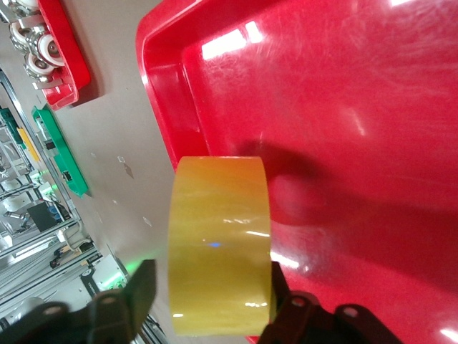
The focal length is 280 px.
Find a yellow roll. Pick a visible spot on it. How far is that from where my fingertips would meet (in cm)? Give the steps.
Where the fingertips would meet: at (212, 274), depth ≈ 16.4 cm
Yellow roll: at (220, 272), depth ≈ 12.5 cm
Forward = object depth − fingertip depth = 12.5 − 16.4 = -3.9 cm
Right of the fingertips ≈ 0.6 cm
Down from the fingertips ≈ -1.5 cm
Straight-line distance = √(forward² + right² + down²) = √((-3.9)² + 0.6² + (-1.5)²) = 4.2 cm
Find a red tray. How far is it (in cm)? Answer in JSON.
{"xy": [336, 89], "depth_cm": 14.0}
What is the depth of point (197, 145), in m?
0.251
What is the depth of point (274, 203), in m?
0.217
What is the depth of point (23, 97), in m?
1.235
